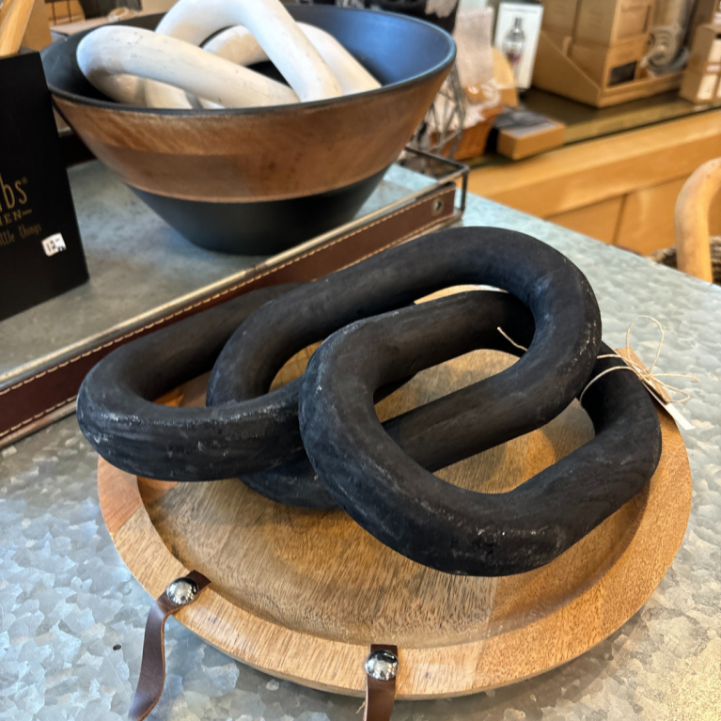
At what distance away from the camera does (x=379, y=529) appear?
11.5 inches

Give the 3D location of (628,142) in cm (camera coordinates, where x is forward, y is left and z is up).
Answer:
(137, -59, 48)

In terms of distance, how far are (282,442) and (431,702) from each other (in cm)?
16

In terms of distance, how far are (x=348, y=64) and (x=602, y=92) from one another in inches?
42.8

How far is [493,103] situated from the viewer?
1212 millimetres

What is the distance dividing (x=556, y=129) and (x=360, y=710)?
3.97 ft

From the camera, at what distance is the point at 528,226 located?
757 millimetres

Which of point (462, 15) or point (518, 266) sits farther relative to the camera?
point (462, 15)

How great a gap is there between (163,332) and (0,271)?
0.58ft

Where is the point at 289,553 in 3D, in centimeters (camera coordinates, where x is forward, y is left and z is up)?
(36, 4, -11)

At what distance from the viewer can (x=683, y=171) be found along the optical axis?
141 cm

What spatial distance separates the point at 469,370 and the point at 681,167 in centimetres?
119

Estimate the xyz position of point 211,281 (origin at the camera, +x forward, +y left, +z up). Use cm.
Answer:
(58, 14, 7)

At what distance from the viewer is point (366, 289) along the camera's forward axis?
1.40ft

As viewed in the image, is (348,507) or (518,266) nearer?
(348,507)

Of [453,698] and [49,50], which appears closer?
[453,698]

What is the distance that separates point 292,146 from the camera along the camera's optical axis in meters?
0.48

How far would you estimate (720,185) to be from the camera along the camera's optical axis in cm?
72

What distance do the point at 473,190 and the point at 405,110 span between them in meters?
0.69

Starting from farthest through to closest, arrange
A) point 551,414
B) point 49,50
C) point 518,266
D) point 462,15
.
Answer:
point 462,15 → point 49,50 → point 518,266 → point 551,414

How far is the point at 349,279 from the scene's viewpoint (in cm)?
43

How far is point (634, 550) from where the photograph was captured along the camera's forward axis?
34 cm

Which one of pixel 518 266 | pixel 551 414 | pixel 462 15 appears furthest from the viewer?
pixel 462 15
